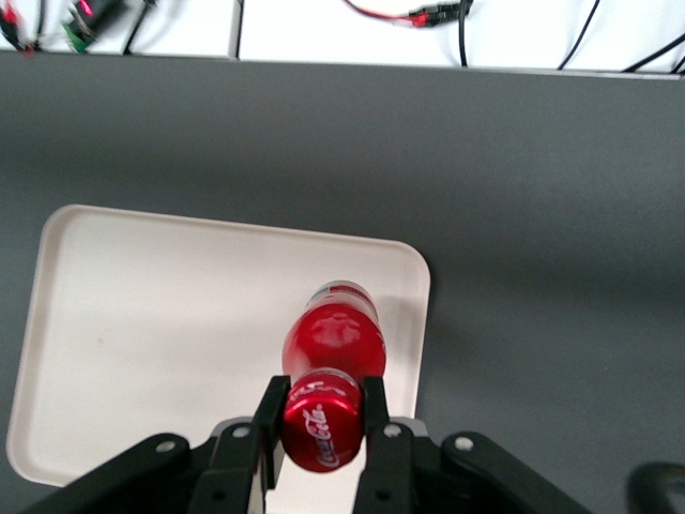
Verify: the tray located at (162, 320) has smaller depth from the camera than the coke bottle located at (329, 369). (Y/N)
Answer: N.
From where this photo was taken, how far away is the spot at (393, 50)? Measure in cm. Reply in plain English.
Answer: Maybe 40.2 cm.
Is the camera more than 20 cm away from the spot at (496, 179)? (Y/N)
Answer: Y.
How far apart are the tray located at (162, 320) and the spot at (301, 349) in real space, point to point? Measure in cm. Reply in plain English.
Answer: About 27.7 cm.
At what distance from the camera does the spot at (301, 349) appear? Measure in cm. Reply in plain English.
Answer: 17.1 cm or so.
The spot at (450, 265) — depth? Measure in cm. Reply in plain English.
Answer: The spot at (450, 265) sits about 37.3 cm away.
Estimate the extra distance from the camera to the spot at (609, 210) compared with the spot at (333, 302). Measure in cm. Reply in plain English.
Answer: It's 16.6 cm farther away.
